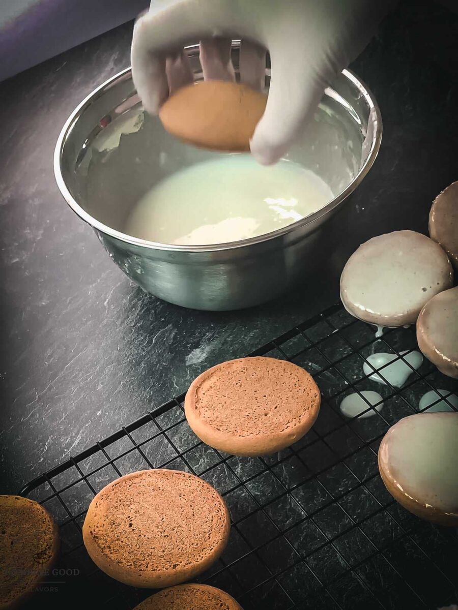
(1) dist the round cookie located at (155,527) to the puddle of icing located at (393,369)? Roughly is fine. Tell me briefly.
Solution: approx 19 centimetres
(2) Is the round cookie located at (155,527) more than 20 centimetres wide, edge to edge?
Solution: no
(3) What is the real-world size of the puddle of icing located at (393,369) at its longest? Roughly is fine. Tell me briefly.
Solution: Somewhere around 4 centimetres.
